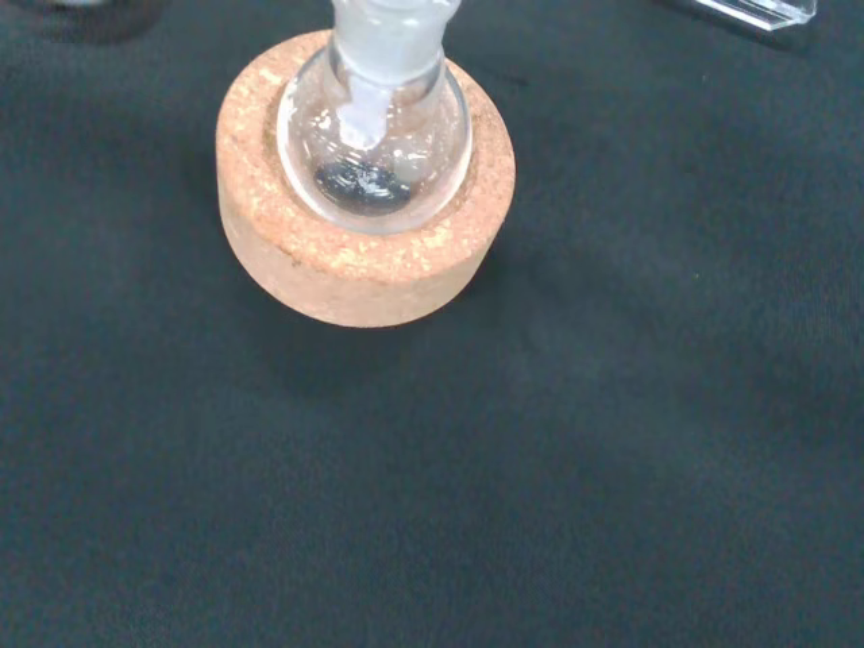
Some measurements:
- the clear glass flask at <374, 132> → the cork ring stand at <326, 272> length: 0.035m
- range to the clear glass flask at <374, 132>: 0.196m
